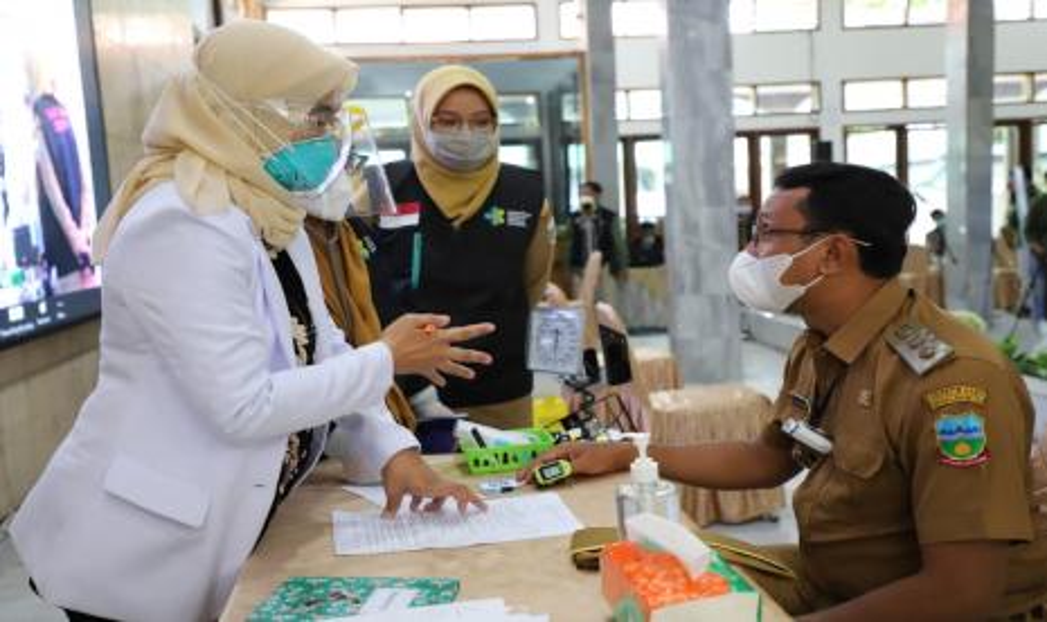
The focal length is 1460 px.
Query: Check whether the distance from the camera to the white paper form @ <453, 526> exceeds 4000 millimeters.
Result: No.
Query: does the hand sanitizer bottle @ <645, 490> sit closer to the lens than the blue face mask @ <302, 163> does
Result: Yes.
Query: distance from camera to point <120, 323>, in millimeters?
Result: 1832 millimeters.
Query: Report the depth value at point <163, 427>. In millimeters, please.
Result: 1816 millimeters.
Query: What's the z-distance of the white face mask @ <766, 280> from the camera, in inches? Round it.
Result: 86 inches.
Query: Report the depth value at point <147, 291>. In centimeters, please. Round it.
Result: 176 centimeters.
